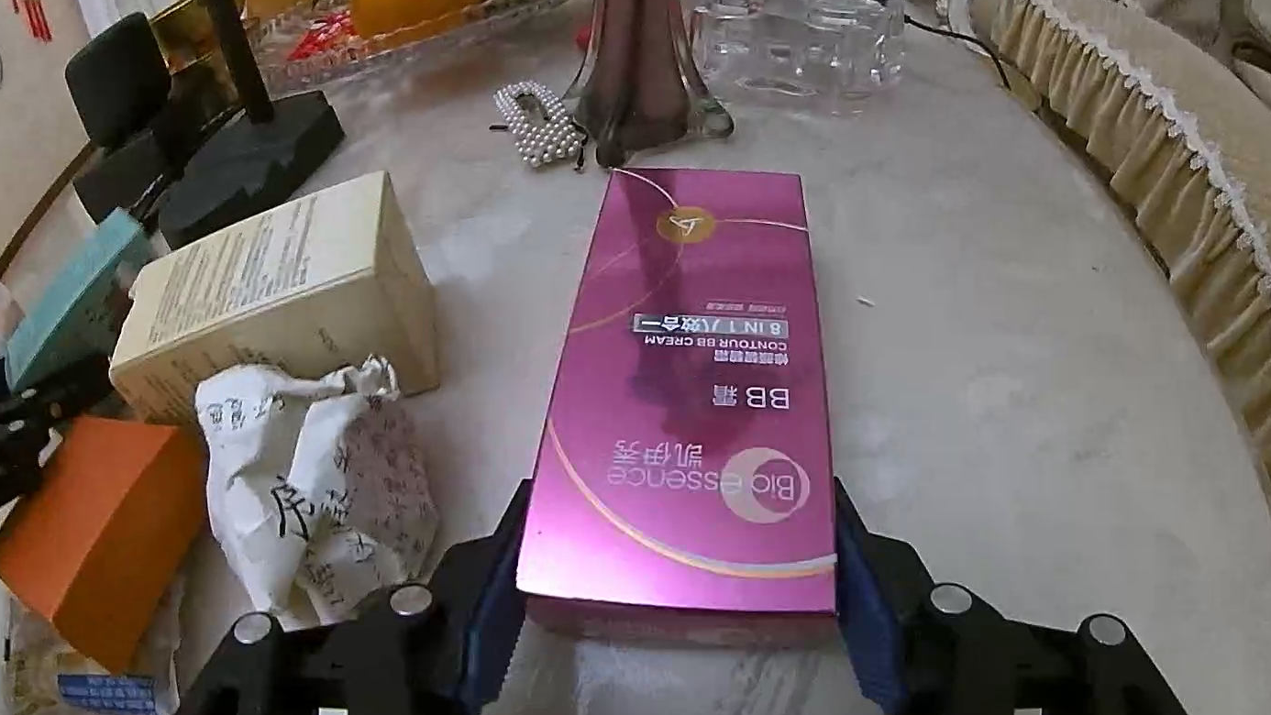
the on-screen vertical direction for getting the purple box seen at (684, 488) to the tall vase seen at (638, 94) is up
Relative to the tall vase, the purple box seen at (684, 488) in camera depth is closer.
